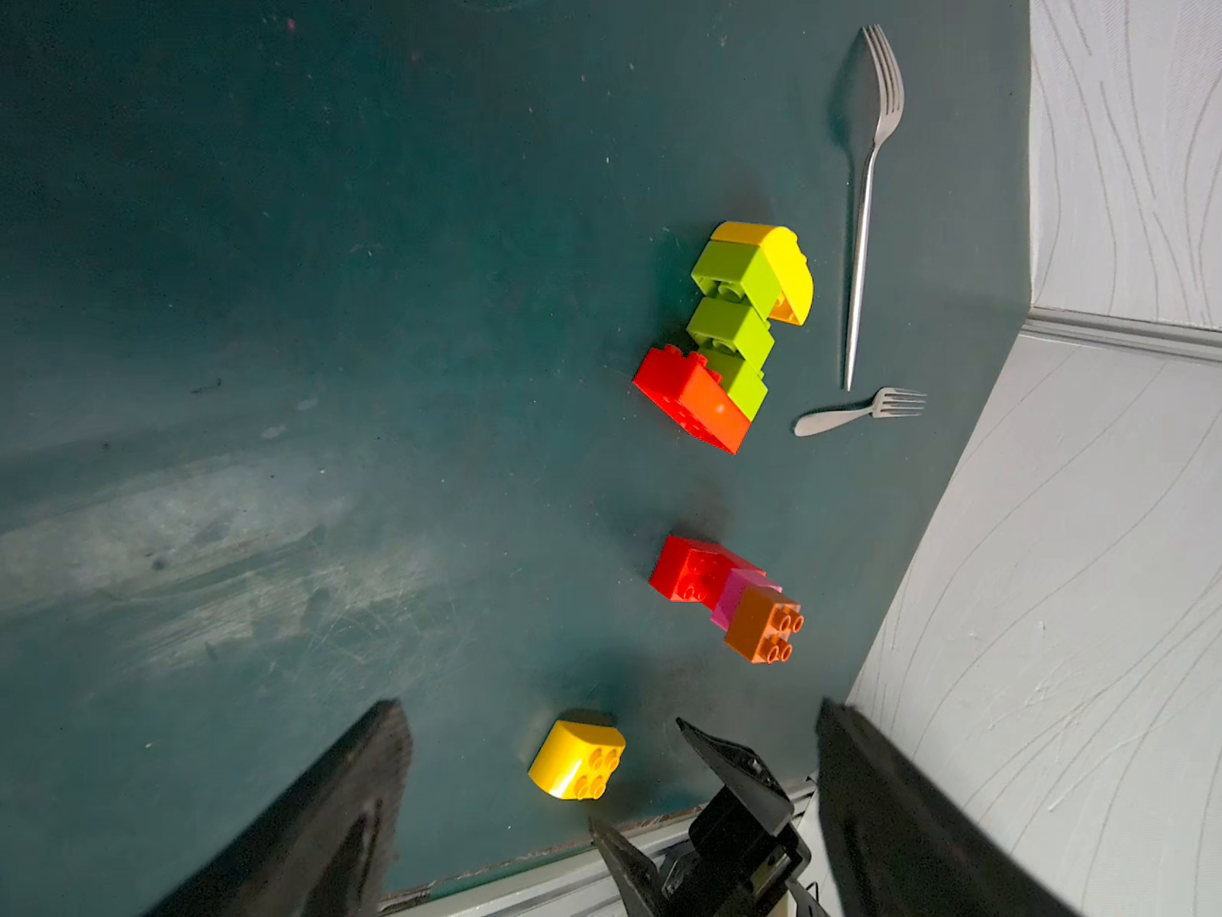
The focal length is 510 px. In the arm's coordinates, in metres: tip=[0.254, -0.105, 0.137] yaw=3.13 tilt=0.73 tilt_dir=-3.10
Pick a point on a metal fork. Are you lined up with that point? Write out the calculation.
Metal fork: at (887, 68)
Going straight down, the gripper lands at: (375, 476)
Error right in the image ~ 0.311 m
Error up in the image ~ 0.145 m
Image right, in the arm's axes = (cos(yaw), sin(yaw)) = (cos(3.13), sin(3.13)) = (-1.000, 0.012)
Image up, in the arm's axes = (-sin(yaw), cos(yaw)) = (-0.012, -1.000)
Move = error right * image right + error up * image up = 0.311 * (-1.000, 0.012) + 0.145 * (-0.012, -1.000) = (-0.313, -0.141) m
Target = tip + move = (0.254, -0.105) + (-0.313, -0.141) = (-0.059, -0.246) m
Distance to move = sqrt((-0.313)**2 + (-0.141)**2) = 0.343 m
Lined up (within 0.02 m)? 0.343 >= 0.02, so no
